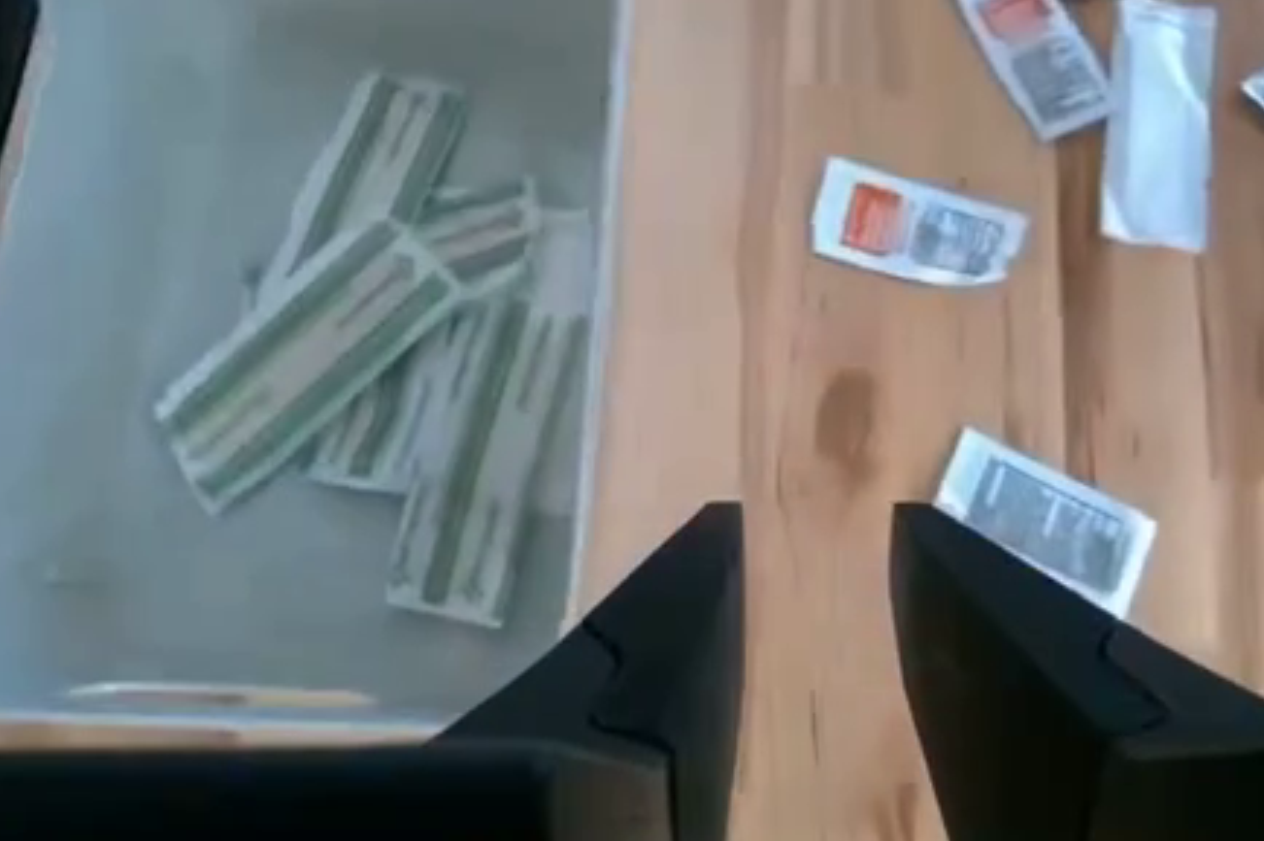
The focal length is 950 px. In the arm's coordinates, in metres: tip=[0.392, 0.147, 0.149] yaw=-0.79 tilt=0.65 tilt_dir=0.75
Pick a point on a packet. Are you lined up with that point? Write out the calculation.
Packet: pixel (1044, 519)
Going straight down, the gripper lands at: (764, 603)
Offset right in the picture ≈ 0.080 m
Offset up in the picture ≈ 0.024 m
Picture right, in the arm's axes = (cos(yaw), sin(yaw)) = (cos(-0.79), sin(-0.79)) = (0.704, -0.710)
Picture up, in the arm's axes = (-sin(yaw), cos(yaw)) = (0.710, 0.704)
Move = offset right × picture right + offset up × picture up = 0.080 × (0.704, -0.710) + 0.024 × (0.710, 0.704) = (0.073, -0.040) m
Target = tip + move = (0.392, 0.147) + (0.073, -0.040) = (0.465, 0.107) m
Distance to move = √(0.073² + (-0.040)²) = 0.083 m
Lined up (within 0.02 m)? 0.083 ≥ 0.02, so no
